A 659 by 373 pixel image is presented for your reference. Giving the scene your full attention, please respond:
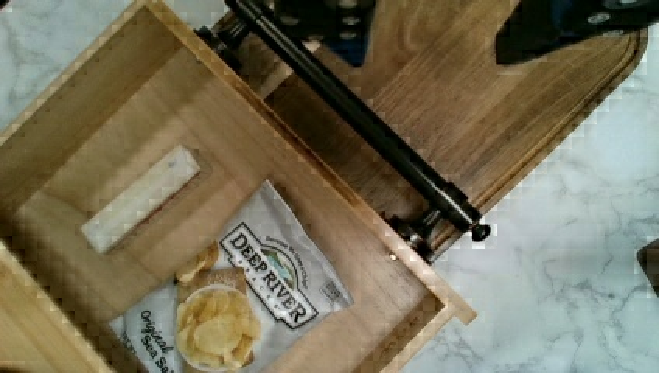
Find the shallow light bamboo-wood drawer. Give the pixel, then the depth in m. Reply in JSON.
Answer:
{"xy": [233, 193], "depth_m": 0.451}

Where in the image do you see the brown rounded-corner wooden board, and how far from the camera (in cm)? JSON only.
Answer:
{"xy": [496, 86], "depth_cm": 45.1}

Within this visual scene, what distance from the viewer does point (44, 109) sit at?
0.389m

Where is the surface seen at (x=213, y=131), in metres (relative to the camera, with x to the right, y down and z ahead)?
(-0.117, -0.048, 0.457)

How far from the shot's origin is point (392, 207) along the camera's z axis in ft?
1.474

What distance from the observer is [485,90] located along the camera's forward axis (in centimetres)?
45.2

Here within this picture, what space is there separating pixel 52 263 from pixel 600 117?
527 millimetres

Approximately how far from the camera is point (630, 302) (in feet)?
1.431

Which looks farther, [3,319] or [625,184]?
[625,184]

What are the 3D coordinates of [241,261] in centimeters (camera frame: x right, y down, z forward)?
(-8.1, 6.9, 40.9)

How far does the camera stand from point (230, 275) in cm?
40.5

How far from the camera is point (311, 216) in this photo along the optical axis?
0.444 m

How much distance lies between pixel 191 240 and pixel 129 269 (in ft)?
0.210

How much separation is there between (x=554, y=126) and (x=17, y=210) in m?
0.508

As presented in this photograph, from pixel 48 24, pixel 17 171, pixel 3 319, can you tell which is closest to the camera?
pixel 3 319

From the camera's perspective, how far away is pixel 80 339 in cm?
33.8

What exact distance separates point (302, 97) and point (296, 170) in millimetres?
74

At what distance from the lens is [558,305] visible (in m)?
0.441

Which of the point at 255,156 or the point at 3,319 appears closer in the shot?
the point at 3,319
